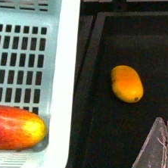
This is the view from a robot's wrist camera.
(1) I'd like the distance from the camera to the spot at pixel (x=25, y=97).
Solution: Around 477 millimetres
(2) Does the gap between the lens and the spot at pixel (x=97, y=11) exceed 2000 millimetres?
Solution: No
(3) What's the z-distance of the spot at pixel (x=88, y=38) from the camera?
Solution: Around 846 millimetres
